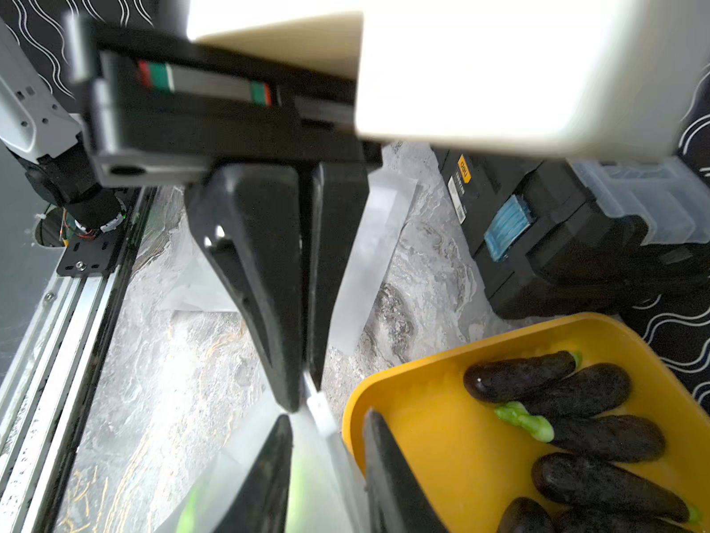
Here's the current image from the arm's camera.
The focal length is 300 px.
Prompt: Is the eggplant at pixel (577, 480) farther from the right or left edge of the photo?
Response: left

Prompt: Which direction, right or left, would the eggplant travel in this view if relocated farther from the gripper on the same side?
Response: right

